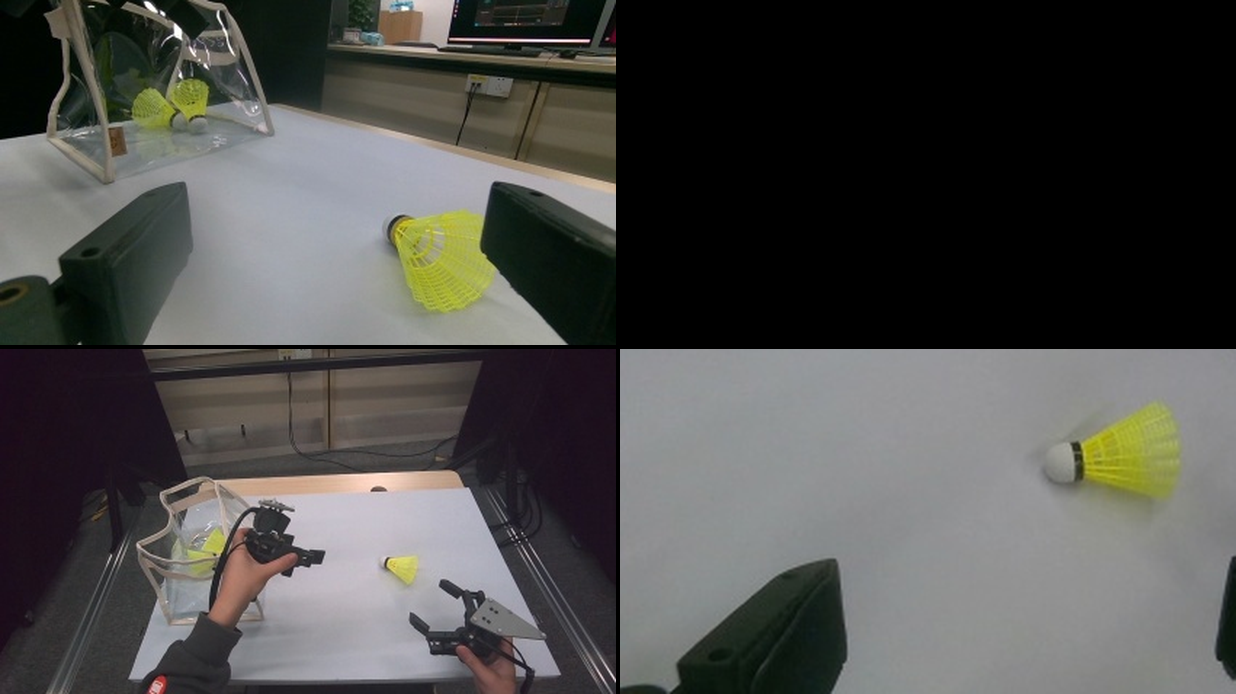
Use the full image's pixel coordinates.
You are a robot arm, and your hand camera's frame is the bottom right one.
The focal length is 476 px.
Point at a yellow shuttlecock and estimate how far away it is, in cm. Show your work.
Position in the image: (1121, 455)
Opposite edges: (1048, 450), (1180, 450)
Apparent span = 1180 - 1048 = 132 px
True span: about 8.2 cm
Depth = focal length * true span / apparent span = 476 * 8.2 / 132 = 29.6 cm
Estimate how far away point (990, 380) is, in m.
0.356
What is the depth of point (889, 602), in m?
0.262
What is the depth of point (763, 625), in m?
0.069
